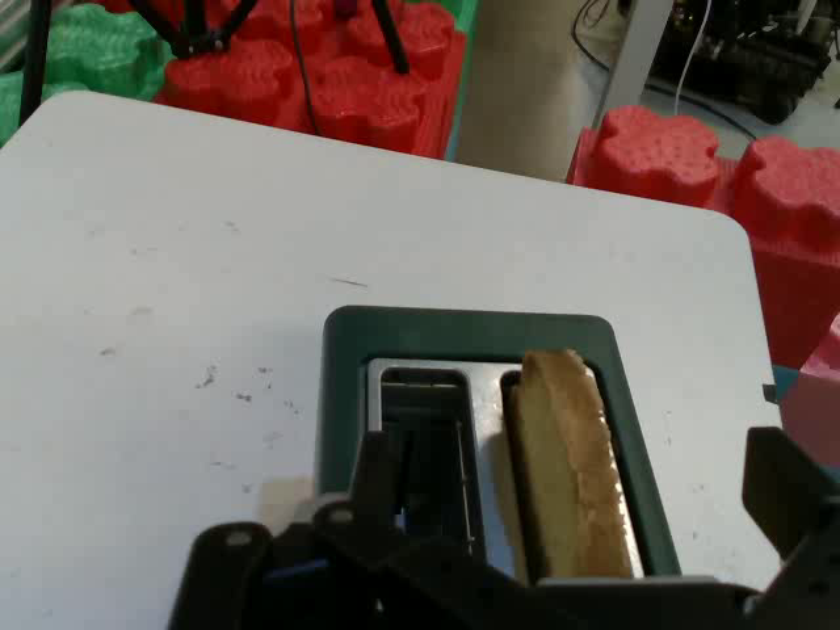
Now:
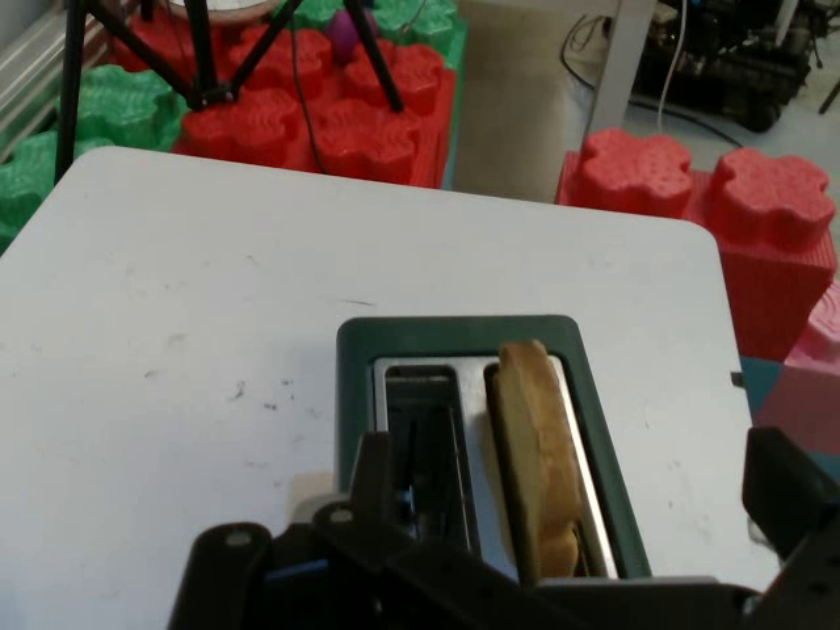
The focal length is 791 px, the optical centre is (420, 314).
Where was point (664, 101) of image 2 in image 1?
[682, 84]
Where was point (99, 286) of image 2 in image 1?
[57, 247]
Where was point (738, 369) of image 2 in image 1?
[770, 381]
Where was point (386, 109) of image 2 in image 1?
[390, 70]
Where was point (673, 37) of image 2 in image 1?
[691, 17]
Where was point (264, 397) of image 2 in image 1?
[237, 385]
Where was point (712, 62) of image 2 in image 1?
[729, 47]
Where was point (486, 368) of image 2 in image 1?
[503, 377]
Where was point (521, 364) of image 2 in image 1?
[554, 380]
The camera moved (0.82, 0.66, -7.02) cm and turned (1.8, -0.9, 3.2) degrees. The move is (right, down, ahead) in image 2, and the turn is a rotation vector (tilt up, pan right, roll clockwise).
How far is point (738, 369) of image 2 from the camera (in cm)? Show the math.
In image 1: (770, 381)
Lens distortion: small
Without the rotation = (770, 381) rotated by (-1.8, 0.9, -3.2) degrees = (790, 386)
Disparity in x = 790 - 738 = 52 px
Pixels from centre = 790 - 420 = 370 px
Depth = (focal length * move right - pixels from centre * move ahead) / disparity = (791 * 0.82 - 370 * (-7.02)) / 52 = (648.62 - (-2597.4)) / 52 = 3246.02 / 52 = 62.4 cm
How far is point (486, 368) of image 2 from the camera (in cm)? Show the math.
In image 1: (503, 377)
Lens distortion: small
Without the rotation = (503, 377) rotated by (-1.8, 0.9, -3.2) degrees = (520, 397)
Disparity in x = 520 - 486 = 34 px
Pixels from centre = 520 - 420 = 100 px
Depth = (focal length * move right - pixels from centre * move ahead) / disparity = (791 * 0.82 - 100 * (-7.02)) / 34 = (648.62 - (-702)) / 34 = 1350.62 / 34 = 39.7 cm
